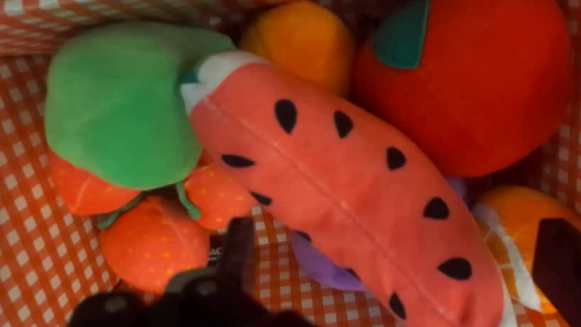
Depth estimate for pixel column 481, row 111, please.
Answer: about 18.0 cm
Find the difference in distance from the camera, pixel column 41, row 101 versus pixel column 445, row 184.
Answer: about 5.8 cm
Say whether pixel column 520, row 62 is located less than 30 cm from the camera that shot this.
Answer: yes
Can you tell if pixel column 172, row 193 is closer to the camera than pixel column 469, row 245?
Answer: no
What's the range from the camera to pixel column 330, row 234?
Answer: about 17.2 cm
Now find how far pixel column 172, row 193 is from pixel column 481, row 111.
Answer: about 14.4 cm
